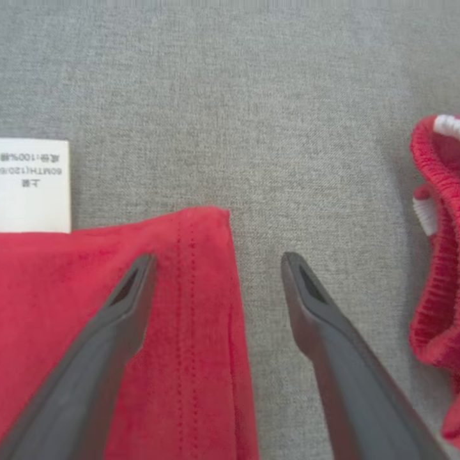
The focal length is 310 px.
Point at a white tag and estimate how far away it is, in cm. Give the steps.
Pixel: (28, 161)
Opposite edges: (28, 138), (28, 231)
Size in pixels = 231 - 138 = 93 px
True size ≈ 3.2 cm
Depth = focal length · true size / size in pixels = 310 · 3.2 / 93 = 10.7 cm
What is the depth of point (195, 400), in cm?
10.7
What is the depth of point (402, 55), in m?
0.162
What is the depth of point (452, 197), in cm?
10.9
